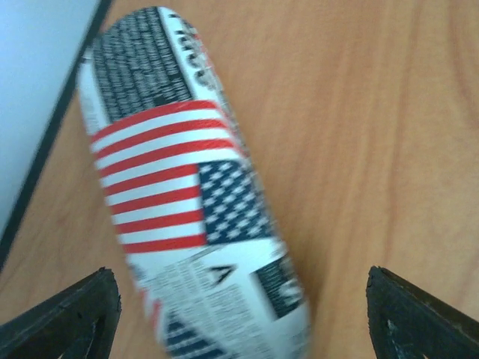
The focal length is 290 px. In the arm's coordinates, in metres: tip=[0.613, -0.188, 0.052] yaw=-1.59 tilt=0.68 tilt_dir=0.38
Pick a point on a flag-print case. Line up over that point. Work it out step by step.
Flag-print case: pixel (217, 283)
Spot straight below the gripper: (241, 287)
Error right in the image ≈ -0.008 m
Error up in the image ≈ 0.001 m
Image right, in the arm's axes = (cos(yaw), sin(yaw)) = (cos(-1.59), sin(-1.59)) = (-0.019, -1.000)
Image up, in the arm's axes = (-sin(yaw), cos(yaw)) = (1.000, -0.019)
Move = error right × image right + error up × image up = -0.008 × (-0.019, -1.000) + 0.001 × (1.000, -0.019) = (0.001, 0.008) m
New position = tip + move = (0.613, -0.188) + (0.001, 0.008) = (0.614, -0.180) m
Length of the move = √(0.001² + 0.008²) = 0.008 m
Already lined up (within 0.02 m)? 0.008 < 0.02, so yes
